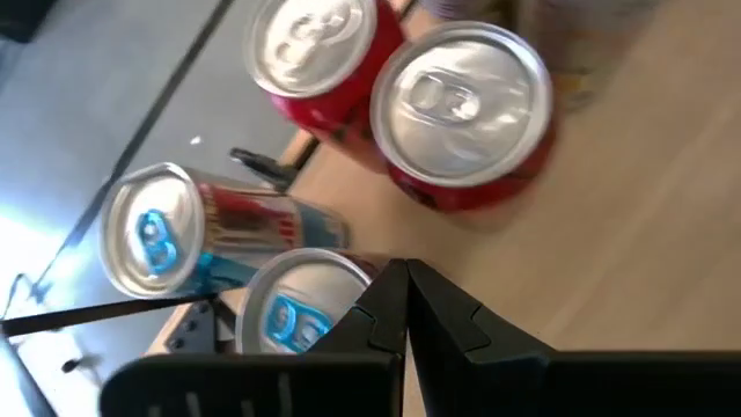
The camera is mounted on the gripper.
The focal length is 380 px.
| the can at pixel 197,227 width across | 46 mm. |
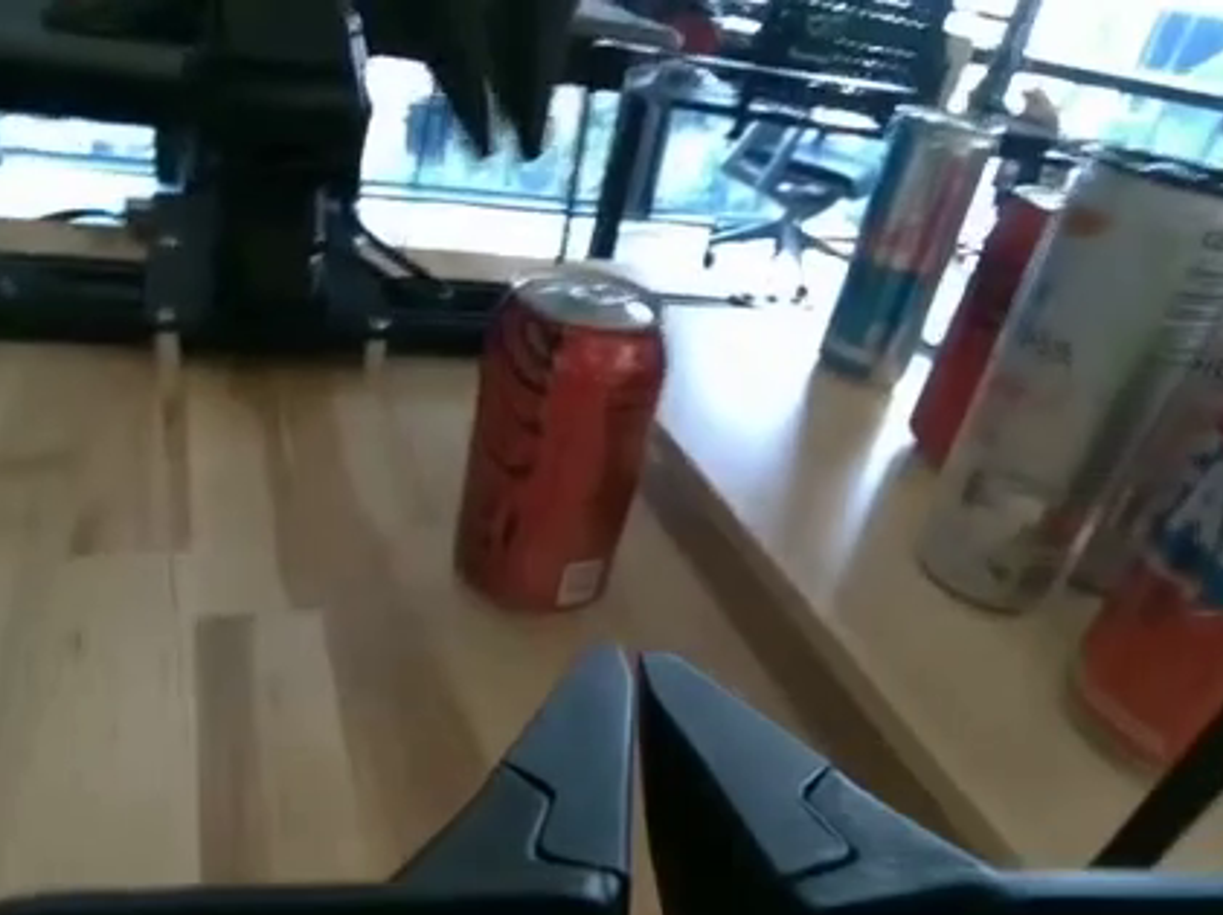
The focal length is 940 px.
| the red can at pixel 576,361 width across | 63 mm. |
